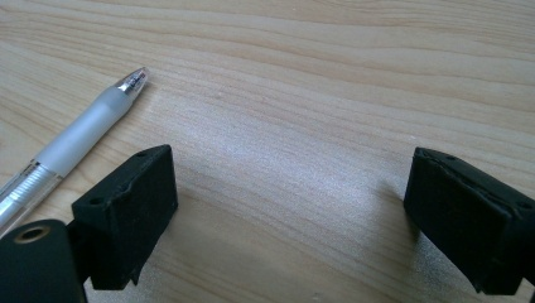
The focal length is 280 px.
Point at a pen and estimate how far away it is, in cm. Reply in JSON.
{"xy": [77, 144], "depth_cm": 10.2}
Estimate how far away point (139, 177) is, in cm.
6.9
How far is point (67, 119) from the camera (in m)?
0.116
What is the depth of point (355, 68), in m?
0.129
